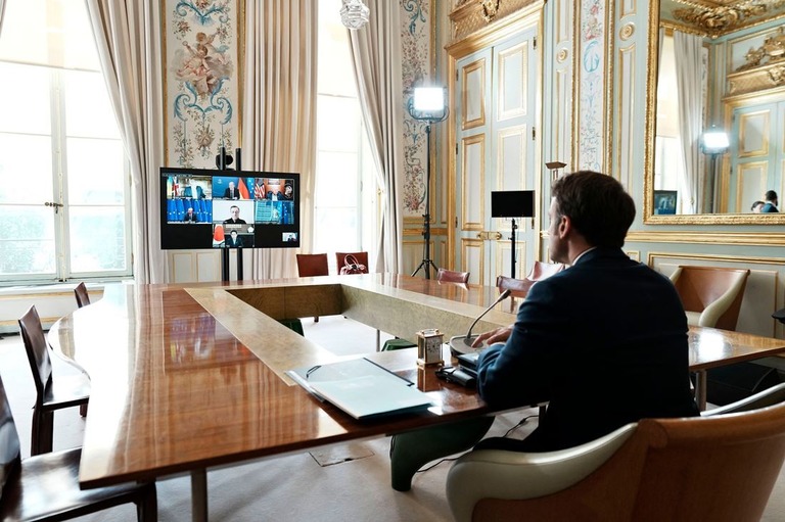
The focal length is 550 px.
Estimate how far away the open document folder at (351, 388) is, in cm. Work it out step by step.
Opposite edges: (287, 372), (433, 404)
Real size across the line of sight ~ 34.2 cm
Apparent size = sqrt((433 - 287)**2 + (404 - 372)**2) = 149 px
Depth = focal length * real size / apparent size = 550 * 34.2 / 149 = 126.2 cm
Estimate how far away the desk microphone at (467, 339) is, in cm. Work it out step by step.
Opposite edges: (450, 349), (510, 294)
Real size across the line of sight ~ 24.6 cm
Apparent size = sqrt((510 - 450)**2 + (349 - 294)**2) = 81 px
Depth = focal length * real size / apparent size = 550 * 24.6 / 81 = 167.0 cm
